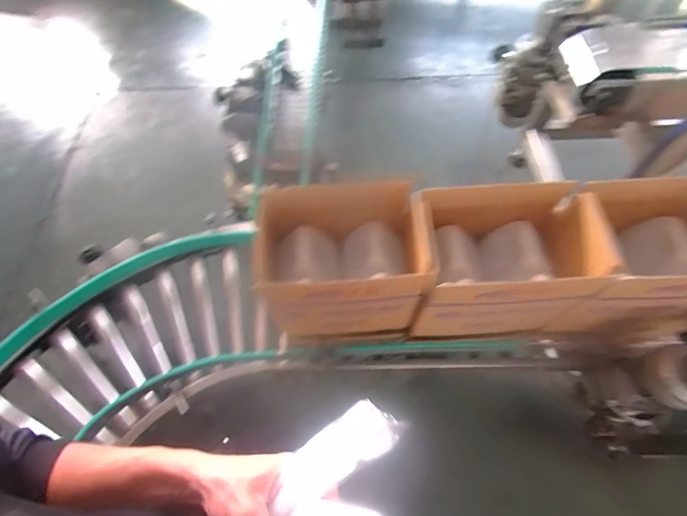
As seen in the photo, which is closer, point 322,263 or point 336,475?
point 336,475

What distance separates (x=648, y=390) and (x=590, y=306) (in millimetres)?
201

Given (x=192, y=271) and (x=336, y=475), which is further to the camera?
(x=192, y=271)

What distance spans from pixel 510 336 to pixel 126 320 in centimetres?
127.7

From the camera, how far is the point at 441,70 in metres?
2.16

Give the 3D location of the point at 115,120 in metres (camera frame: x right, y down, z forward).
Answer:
(-1.077, -0.651, 1.747)

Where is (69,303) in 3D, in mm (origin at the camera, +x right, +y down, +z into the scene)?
(-831, 138, 1124)

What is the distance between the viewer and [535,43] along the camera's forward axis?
1.24 meters

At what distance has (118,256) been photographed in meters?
1.30

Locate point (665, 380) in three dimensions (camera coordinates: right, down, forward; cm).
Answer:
(67.6, 25.8, 77.8)

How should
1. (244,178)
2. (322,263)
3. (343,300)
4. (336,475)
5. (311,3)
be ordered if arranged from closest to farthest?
(336,475), (343,300), (322,263), (244,178), (311,3)

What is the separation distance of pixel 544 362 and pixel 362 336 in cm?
54.2

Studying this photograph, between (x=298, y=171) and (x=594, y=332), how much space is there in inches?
46.47

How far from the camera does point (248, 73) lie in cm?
152.6

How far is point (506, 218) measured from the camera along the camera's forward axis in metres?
0.93

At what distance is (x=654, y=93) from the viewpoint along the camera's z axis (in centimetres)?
100.4

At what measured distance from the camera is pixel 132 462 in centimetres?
35.7

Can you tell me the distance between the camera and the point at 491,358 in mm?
1094

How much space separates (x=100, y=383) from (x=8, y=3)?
166.9 cm

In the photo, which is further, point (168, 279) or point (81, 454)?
point (168, 279)

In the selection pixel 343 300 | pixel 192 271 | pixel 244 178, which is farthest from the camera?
pixel 244 178

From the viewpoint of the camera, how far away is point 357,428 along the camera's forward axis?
0.33 meters

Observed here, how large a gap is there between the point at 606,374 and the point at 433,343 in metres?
0.41
